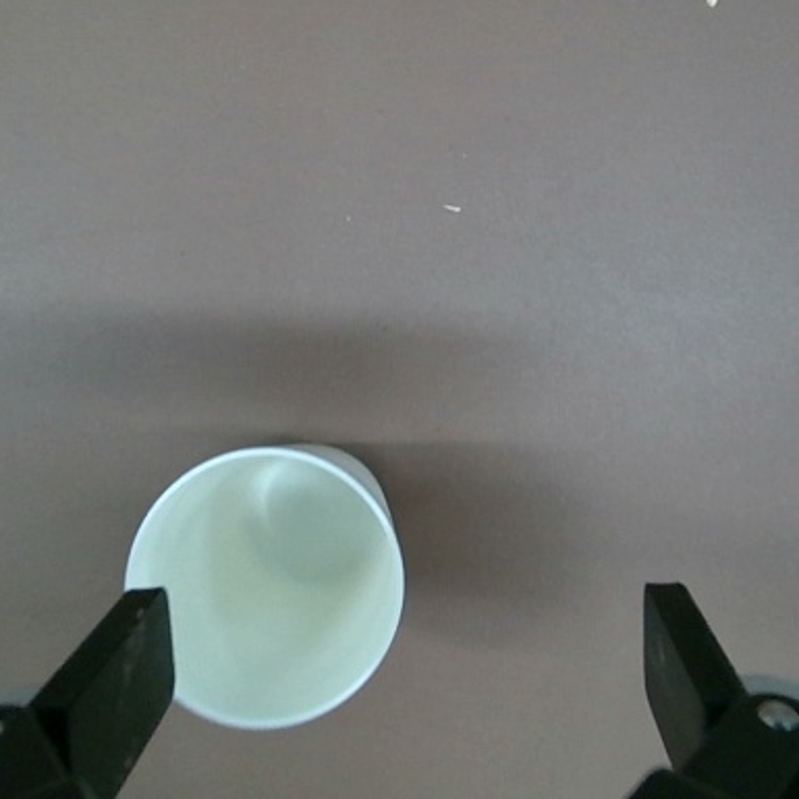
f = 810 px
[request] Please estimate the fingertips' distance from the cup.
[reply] approx. 14.9 centimetres
